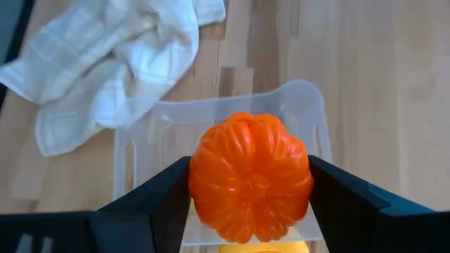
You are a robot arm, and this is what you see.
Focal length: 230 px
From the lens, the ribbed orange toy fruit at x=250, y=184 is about 0.09 m away.
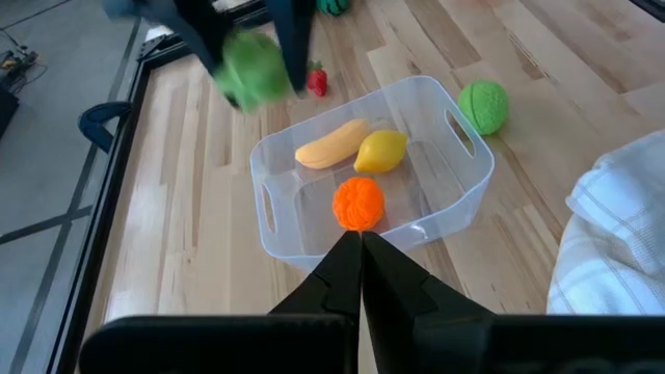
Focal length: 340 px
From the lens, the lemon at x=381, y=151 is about 0.36 m away.
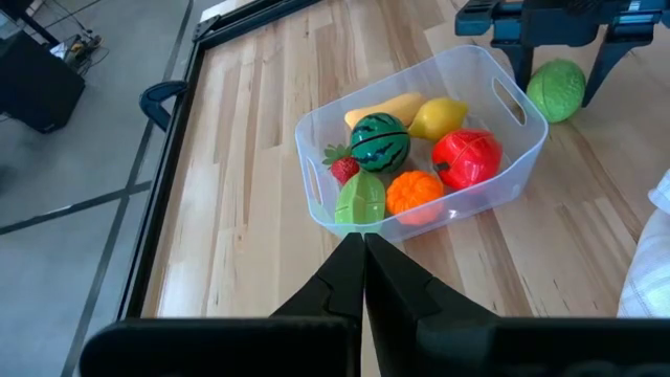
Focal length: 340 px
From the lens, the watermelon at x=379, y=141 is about 0.33 m away.
